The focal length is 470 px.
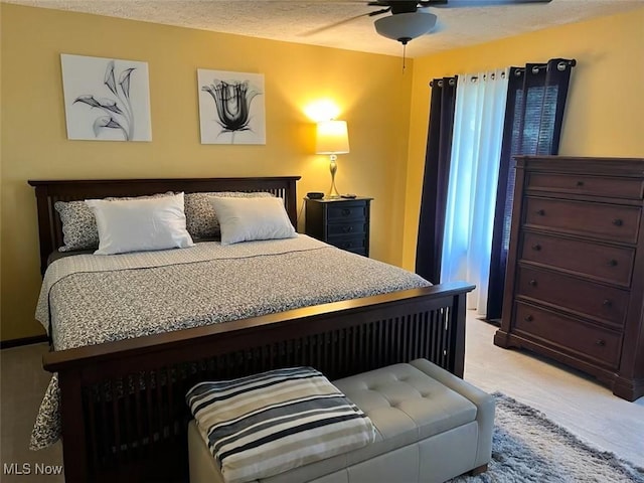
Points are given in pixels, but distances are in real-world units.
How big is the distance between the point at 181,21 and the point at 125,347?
2703 millimetres

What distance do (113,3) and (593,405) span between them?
3807 millimetres

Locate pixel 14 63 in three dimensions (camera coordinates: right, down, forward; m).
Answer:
(-2.05, -1.18, 3.10)

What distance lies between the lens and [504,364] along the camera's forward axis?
315cm

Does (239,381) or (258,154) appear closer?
(239,381)

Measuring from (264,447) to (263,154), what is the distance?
299 cm

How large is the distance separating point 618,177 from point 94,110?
3468mm

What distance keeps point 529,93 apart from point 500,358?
2.00 m

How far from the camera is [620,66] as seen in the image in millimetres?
3102

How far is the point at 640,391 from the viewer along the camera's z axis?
8.84ft

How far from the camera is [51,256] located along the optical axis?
3105 mm

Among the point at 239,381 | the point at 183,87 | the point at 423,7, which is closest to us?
the point at 239,381

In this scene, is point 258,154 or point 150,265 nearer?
point 150,265

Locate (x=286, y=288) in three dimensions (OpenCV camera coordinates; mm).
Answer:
(-175, 230, 2287)

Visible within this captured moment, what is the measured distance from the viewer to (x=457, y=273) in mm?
4402

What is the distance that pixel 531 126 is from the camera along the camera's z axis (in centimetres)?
358

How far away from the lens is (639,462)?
2.13 meters

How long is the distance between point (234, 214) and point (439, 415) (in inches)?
82.9

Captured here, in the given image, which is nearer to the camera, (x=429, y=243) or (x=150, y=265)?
(x=150, y=265)

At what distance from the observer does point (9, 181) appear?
10.4 feet

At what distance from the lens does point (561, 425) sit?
2.43 meters

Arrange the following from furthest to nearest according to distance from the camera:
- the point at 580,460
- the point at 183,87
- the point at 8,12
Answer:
the point at 183,87 > the point at 8,12 > the point at 580,460

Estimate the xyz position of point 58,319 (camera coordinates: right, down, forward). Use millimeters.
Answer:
(-1118, 331, 1979)
